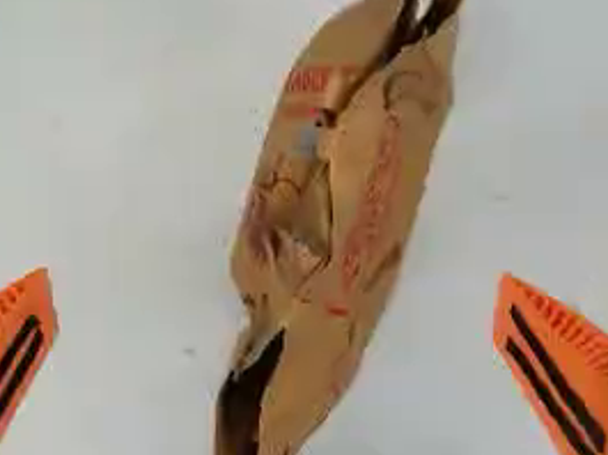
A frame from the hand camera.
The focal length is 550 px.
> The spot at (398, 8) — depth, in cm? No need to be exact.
Approximately 34 cm
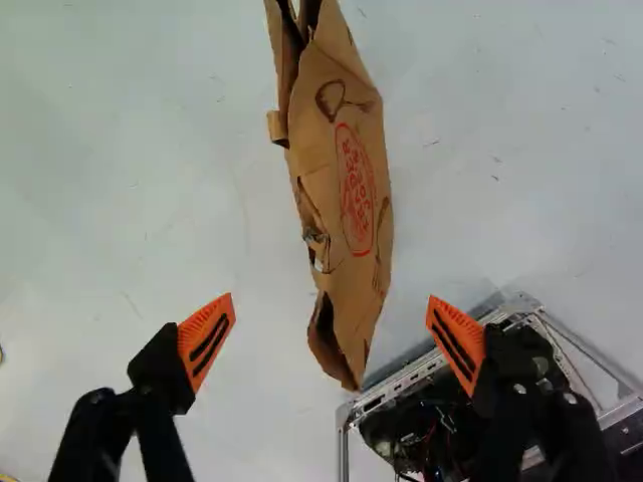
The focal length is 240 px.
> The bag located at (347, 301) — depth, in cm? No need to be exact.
Approximately 28 cm
